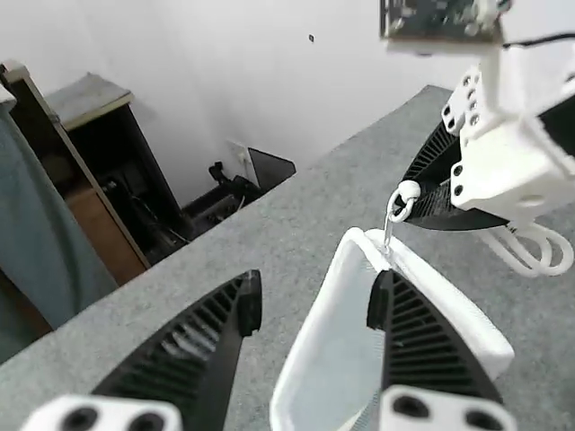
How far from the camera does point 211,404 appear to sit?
0.091 meters

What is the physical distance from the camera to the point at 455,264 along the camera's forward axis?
453 millimetres

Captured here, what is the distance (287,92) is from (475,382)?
1.241 m

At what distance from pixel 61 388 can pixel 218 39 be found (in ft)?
3.877

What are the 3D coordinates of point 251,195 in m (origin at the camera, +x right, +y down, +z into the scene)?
(-0.114, -0.068, 1.756)

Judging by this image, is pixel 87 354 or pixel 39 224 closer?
pixel 87 354

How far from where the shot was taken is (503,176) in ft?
0.546

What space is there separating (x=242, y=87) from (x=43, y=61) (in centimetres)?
72.0

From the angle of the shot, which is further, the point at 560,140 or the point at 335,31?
the point at 335,31

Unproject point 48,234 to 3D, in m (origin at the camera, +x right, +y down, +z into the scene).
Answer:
(-0.535, 0.055, 0.961)

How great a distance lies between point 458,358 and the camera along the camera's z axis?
3.38 inches

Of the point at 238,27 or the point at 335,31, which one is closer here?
the point at 335,31

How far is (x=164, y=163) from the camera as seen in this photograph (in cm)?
183.9

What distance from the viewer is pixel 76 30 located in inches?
57.46

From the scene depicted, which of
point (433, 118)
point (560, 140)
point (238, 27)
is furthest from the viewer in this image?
point (238, 27)

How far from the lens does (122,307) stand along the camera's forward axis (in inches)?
21.19

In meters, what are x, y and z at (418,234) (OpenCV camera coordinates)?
(0.172, 0.029, 0.502)

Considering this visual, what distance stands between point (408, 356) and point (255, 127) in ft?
4.872

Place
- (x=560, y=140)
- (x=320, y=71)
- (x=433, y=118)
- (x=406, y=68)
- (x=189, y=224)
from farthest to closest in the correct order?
(x=189, y=224) → (x=320, y=71) → (x=406, y=68) → (x=433, y=118) → (x=560, y=140)

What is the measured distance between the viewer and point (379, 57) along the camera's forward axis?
91.1 centimetres

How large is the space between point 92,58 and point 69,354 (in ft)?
4.379

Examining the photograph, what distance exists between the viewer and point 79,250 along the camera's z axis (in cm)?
104.1

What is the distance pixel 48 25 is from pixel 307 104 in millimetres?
968
